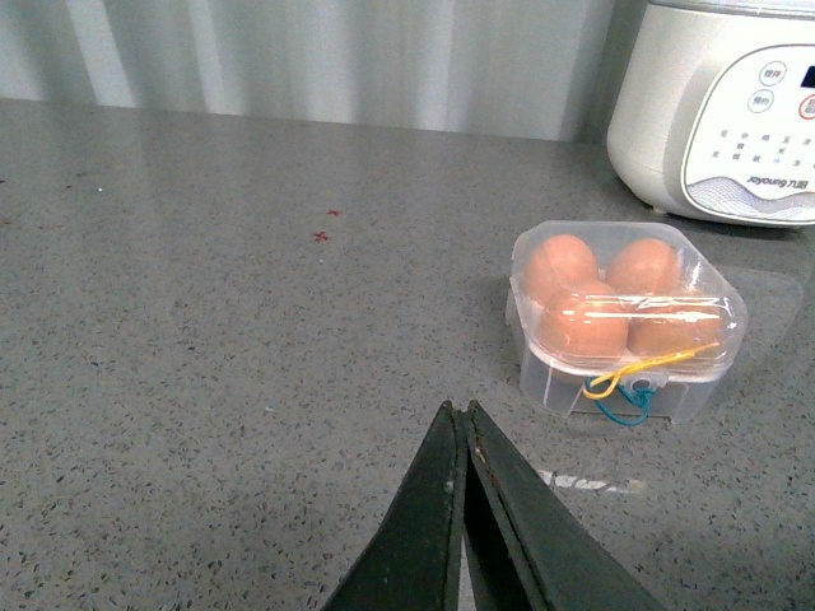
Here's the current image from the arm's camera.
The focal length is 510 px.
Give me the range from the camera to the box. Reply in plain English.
It's about 231 millimetres away.
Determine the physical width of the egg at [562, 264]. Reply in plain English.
About 40 millimetres, judging by the image.
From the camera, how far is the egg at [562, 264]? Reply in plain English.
It's roughly 262 millimetres from the lens.
